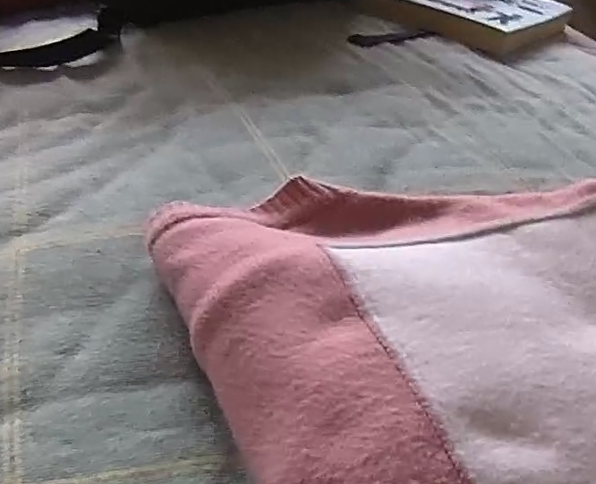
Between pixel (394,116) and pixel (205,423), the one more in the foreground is pixel (205,423).
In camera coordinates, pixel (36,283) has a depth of 31.1 cm.
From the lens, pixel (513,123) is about 52.8 cm away.
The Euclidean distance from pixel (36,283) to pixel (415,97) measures 34.8 cm.
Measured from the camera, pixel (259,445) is 21.5 cm away.
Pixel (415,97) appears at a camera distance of 54.0 cm.
